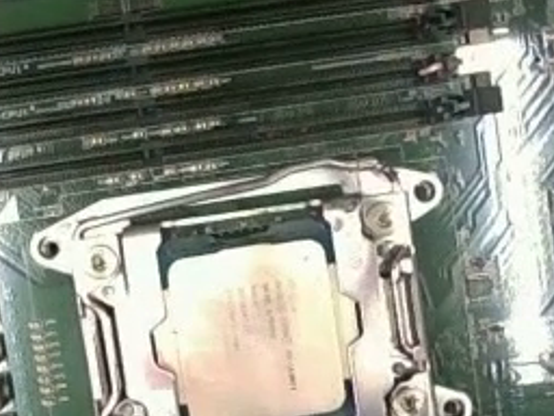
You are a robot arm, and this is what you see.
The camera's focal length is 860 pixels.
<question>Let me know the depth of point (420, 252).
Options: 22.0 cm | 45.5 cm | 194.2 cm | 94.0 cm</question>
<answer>22.0 cm</answer>
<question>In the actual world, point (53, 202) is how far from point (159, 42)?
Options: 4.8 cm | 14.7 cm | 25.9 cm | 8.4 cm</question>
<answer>4.8 cm</answer>
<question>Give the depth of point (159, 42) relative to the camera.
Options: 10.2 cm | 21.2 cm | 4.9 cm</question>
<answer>21.2 cm</answer>
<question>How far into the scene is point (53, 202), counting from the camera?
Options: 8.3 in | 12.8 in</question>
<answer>8.3 in</answer>
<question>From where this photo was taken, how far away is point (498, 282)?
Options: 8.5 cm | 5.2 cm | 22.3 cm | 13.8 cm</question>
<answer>22.3 cm</answer>
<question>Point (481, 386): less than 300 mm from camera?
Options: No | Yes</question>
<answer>Yes</answer>
